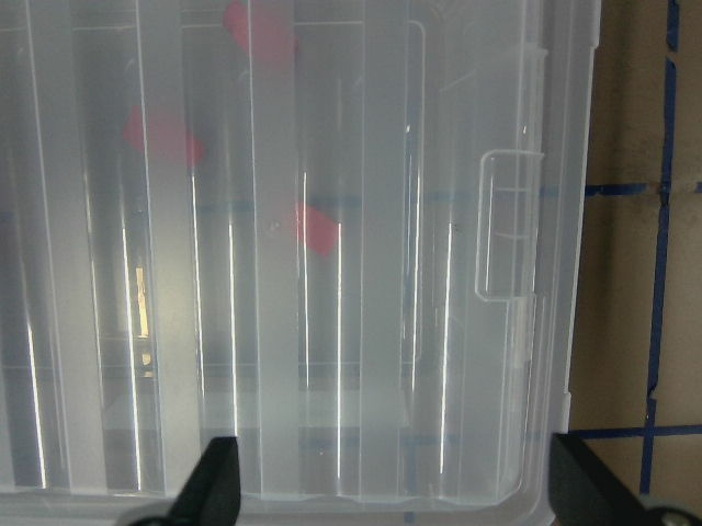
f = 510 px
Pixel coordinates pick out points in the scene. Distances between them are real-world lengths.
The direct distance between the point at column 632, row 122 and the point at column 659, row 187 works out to 7cm.
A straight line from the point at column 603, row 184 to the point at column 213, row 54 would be 36cm long.
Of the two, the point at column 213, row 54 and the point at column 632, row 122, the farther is the point at column 632, row 122.
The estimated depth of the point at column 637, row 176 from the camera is 46cm.
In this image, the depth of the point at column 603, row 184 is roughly 46cm.
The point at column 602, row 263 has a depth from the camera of 47cm.
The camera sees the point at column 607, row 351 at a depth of 49cm.
